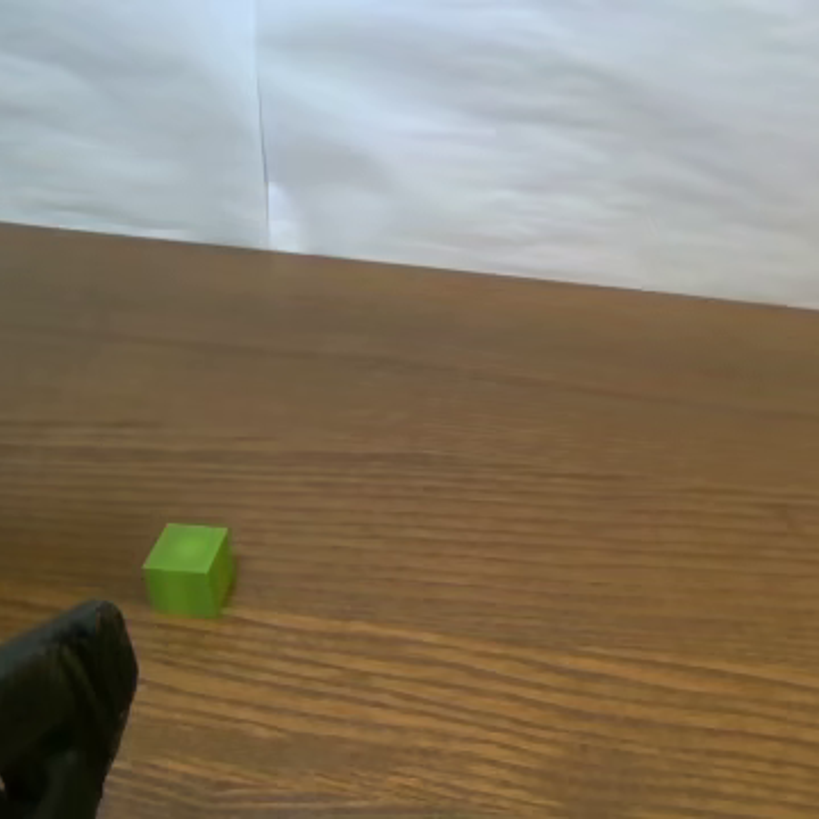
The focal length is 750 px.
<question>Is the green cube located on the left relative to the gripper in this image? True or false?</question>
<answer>True</answer>
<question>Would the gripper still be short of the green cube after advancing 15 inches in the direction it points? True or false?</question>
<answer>False</answer>
